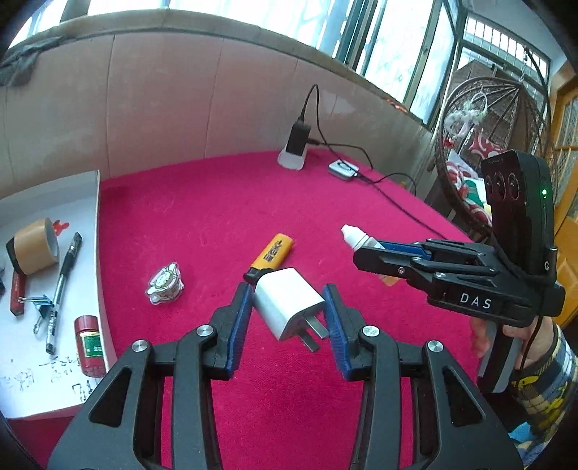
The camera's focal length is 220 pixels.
How far does the orange lighter located at (x=271, y=255) lie from the point of view of this shot?
235 mm
Relative to the camera, is the wrapped trinket located at (x=164, y=284) farther off than the small white box located at (x=342, y=169)? Write 1 for yes and 0 for no.
0
Distance, the orange lighter located at (x=271, y=255) to the small white box located at (x=342, y=169)?
351 mm
Is the white plug adapter located at (x=285, y=302) further away from the camera than the black charger located at (x=296, y=146)? Write 1 for yes and 0 for no.
0
i need the depth for the spot at (x=124, y=105)
234 mm
